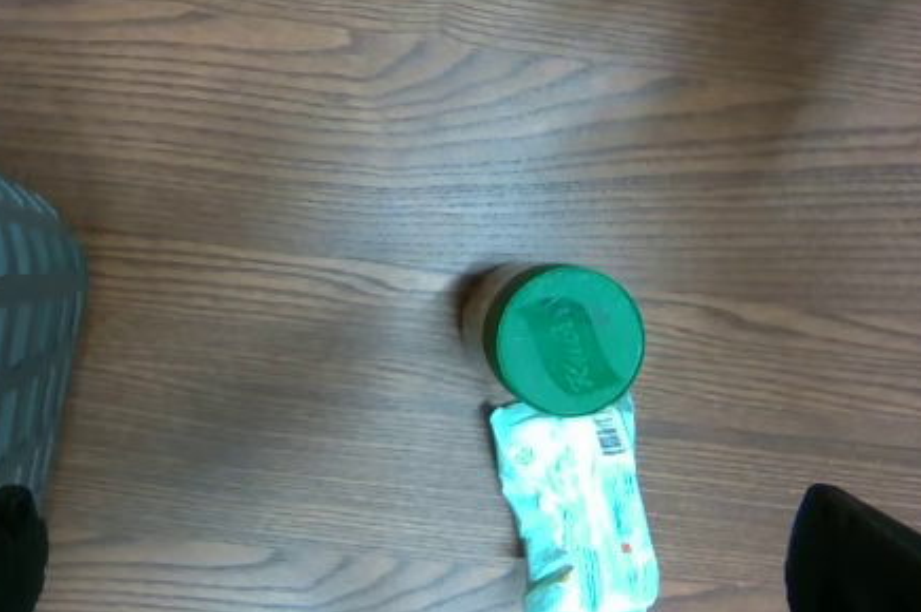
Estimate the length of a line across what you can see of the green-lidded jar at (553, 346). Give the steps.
Actual span ≈ 6.3 cm
Endpoints: (553, 264), (553, 412)
Span in pixels = 412 - 264 = 148 px
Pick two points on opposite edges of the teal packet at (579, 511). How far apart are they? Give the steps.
Actual span ≈ 6.4 cm
Endpoints: (518, 521), (642, 502)
Span in pixels = √((642 - 518)² + (521 - 502)²) = 125 px
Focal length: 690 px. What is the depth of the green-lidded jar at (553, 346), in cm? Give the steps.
Depth = focal length × actual span / span in pixels = 690 × 6.3 / 148 = 29.4 cm
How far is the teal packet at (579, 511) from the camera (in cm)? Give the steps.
Depth = focal length × actual span / span in pixels = 690 × 6.4 / 125 = 35.3 cm
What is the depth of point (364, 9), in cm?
36.8
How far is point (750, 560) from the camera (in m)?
0.390
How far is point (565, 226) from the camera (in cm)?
37.7
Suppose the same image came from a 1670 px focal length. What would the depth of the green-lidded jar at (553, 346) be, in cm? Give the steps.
Depth = focal length × actual span / span in pixels = 1670 × 6.3 / 148 = 71.1 cm
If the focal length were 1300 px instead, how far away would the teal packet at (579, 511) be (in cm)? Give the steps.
Depth = focal length × actual span / span in pixels = 1300 × 6.4 / 125 = 66.6 cm
